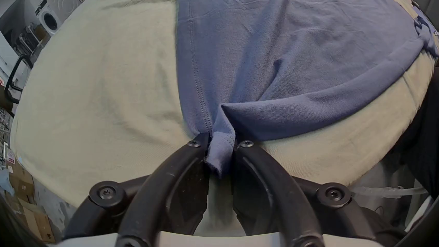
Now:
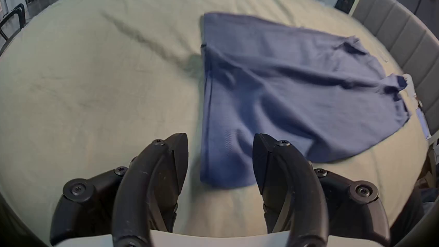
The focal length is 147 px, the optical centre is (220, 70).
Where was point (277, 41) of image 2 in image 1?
out of view
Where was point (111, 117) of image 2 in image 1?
[124, 34]
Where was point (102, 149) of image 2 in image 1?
[119, 49]
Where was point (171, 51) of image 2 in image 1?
out of view
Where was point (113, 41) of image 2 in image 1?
[117, 11]
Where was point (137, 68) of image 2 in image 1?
[137, 11]
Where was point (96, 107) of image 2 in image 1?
[113, 37]
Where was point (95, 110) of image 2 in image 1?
[113, 39]
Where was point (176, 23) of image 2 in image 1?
out of view
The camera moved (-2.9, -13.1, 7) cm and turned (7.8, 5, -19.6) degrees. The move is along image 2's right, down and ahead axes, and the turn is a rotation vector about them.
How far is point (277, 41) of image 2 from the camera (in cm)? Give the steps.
Same point in image 1: out of view, so can't triangulate
Depth by eye ~ 27.7 cm
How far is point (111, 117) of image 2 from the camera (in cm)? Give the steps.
Same point in image 1: (124, 34)
Lens distortion: too large to triangulate
Depth by eye ~ 12.4 cm
